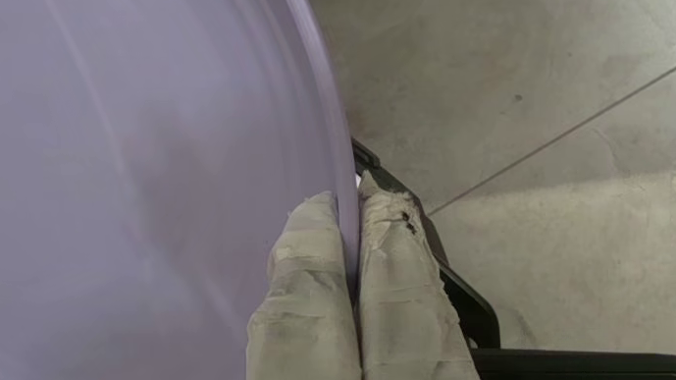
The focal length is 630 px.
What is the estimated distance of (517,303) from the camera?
28.13 inches

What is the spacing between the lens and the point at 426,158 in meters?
0.715

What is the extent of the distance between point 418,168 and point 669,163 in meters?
0.249

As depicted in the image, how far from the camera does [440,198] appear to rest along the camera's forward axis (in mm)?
718

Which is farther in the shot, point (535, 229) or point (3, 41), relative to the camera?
point (535, 229)

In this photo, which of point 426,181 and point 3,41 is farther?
point 426,181

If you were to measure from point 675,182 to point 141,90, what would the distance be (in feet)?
2.071

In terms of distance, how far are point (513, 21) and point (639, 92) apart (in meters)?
0.142

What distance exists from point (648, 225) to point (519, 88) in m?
0.192

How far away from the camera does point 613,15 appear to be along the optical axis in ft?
2.123

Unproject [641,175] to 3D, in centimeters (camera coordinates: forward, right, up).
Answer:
(66.3, 30.5, 1.4)

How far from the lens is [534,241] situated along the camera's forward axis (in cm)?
69.9

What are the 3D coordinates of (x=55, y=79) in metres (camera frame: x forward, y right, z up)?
(0.159, -0.072, 0.028)

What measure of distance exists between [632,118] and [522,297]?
216 millimetres

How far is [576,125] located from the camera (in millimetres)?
671

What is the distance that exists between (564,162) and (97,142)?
0.597 meters

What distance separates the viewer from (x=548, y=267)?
2.296 feet

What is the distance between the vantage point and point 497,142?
69.3 centimetres

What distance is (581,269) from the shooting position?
2.267ft

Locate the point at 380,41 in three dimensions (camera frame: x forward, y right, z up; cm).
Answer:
(70.7, 4.4, 15.9)
